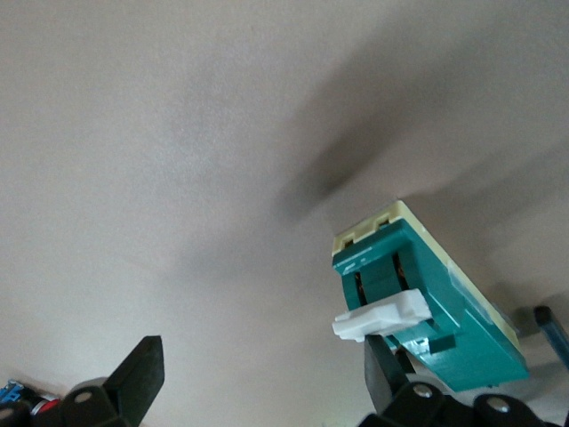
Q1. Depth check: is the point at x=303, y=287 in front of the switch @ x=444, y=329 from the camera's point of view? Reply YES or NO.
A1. NO.

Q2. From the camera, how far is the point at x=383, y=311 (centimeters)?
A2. 14.5 centimeters.

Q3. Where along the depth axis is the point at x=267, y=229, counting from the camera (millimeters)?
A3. 204 millimeters.

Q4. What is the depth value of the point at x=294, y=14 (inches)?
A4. 5.4 inches.

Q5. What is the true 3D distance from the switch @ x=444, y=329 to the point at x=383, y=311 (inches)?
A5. 1.3 inches.

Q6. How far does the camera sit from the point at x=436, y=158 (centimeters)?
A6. 15.7 centimeters.

